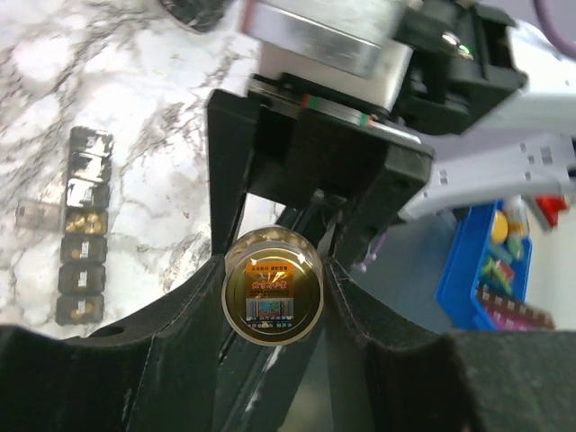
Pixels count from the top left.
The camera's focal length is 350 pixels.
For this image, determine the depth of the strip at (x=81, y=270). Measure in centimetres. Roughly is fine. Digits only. 34
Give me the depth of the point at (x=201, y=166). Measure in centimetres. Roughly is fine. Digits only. 47
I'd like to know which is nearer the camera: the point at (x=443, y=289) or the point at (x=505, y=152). point at (x=505, y=152)
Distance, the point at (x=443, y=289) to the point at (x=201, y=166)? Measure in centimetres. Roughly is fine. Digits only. 56
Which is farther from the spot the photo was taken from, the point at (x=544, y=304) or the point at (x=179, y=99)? point at (x=544, y=304)
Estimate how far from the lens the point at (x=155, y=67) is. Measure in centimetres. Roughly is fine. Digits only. 46
